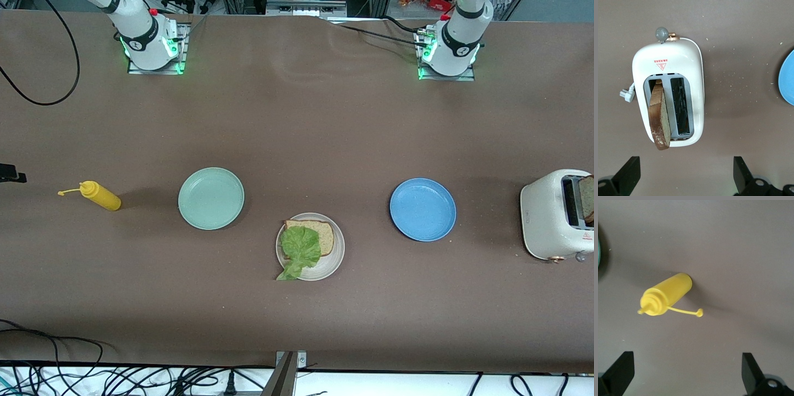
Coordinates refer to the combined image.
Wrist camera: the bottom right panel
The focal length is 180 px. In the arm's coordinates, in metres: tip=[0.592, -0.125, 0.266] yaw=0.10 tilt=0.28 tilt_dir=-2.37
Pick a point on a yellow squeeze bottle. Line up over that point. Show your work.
Yellow squeeze bottle: pixel (665, 295)
Spot straight below the gripper: (722, 283)
Offset right in the image ~ -0.080 m
Offset up in the image ~ 0.008 m (measured parallel to the ground, though from here the point appears below the landing spot)
Image right, in the arm's axes = (cos(yaw), sin(yaw)) = (cos(0.10), sin(0.10)) = (0.995, 0.100)
Image up, in the arm's axes = (-sin(yaw), cos(yaw)) = (-0.100, 0.995)
Move = offset right * image right + offset up * image up = -0.080 * (0.995, 0.100) + 0.008 * (-0.100, 0.995) = (-0.080, 0.000) m
New position = tip + move = (0.592, -0.125) + (-0.080, 0.000) = (0.512, -0.125) m
Length of the move = sqrt((-0.080)**2 + 0.000**2) = 0.080 m
Lined up to begin with (within 0.02 m)? 0.080 >= 0.02, so no
